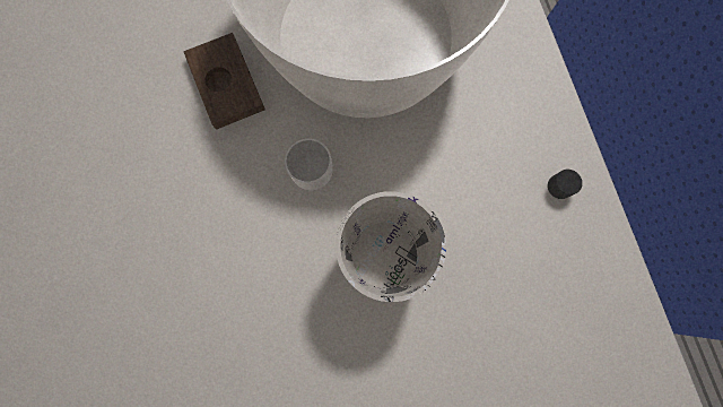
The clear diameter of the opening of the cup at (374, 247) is 8.1 cm.
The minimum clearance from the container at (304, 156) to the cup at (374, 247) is 5.6 cm.
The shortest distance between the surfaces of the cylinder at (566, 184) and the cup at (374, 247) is 14.8 cm.
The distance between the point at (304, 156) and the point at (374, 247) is 12.3 cm.
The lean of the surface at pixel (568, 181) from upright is 90°.
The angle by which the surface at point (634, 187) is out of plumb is 0°.
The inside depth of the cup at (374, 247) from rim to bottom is 9.4 cm.
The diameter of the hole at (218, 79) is 2.9 cm.
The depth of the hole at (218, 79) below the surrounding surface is 1.0 cm.
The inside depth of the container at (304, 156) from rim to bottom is 3.0 cm.
